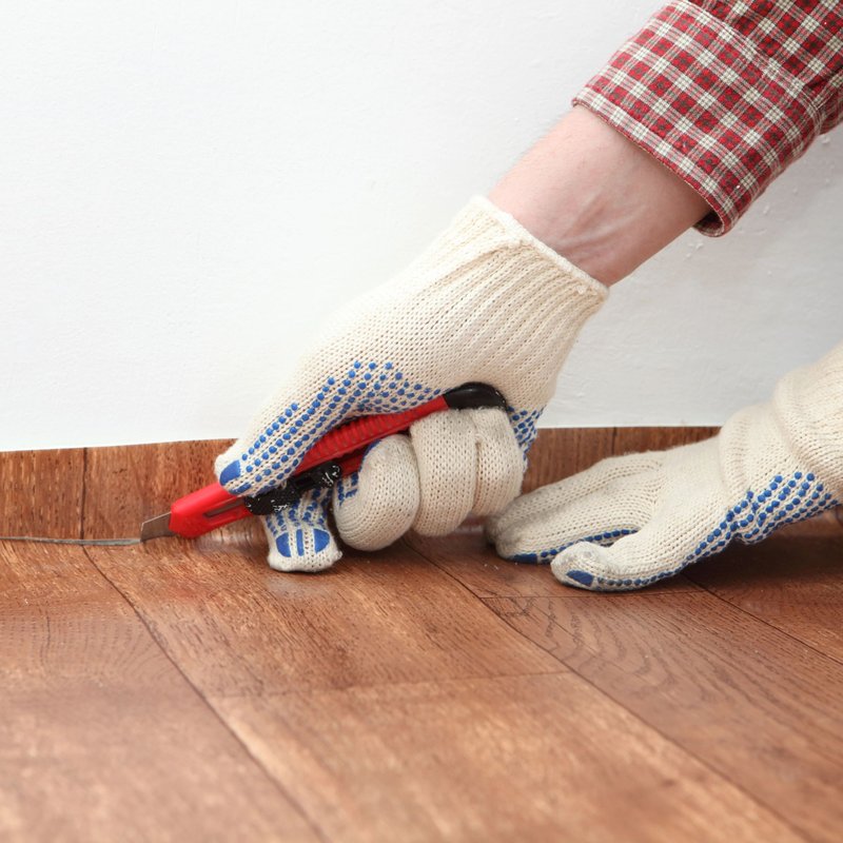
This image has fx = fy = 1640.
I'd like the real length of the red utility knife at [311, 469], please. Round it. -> 15 cm
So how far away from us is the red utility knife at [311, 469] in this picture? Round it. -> 66 cm
